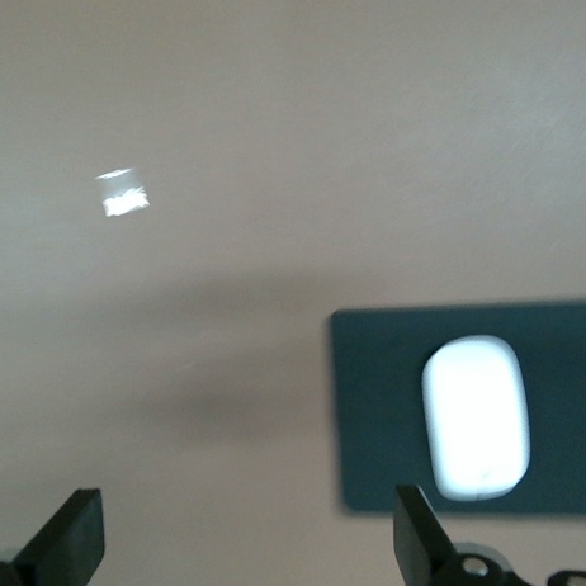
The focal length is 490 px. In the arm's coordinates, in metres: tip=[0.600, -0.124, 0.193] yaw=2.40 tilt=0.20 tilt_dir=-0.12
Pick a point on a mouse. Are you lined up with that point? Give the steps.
Mouse: pixel (476, 412)
Where the gripper would land: (312, 340)
Error right in the picture: about 0.113 m
Error up in the picture: about -0.043 m
Picture right, in the arm's axes = (cos(yaw), sin(yaw)) = (cos(2.40), sin(2.40)) = (-0.737, 0.675)
Picture up, in the arm's axes = (-sin(yaw), cos(yaw)) = (-0.675, -0.737)
Move = error right * picture right + error up * picture up = 0.113 * (-0.737, 0.675) + (-0.043) * (-0.675, -0.737) = (-0.054, 0.108) m
New position = tip + move = (0.600, -0.124) + (-0.054, 0.108) = (0.546, -0.016) m
Length of the move = sqrt((-0.054)^2 + 0.108^2) = 0.121 m
Lined up (within 0.02 m)? 0.121 >= 0.02, so no
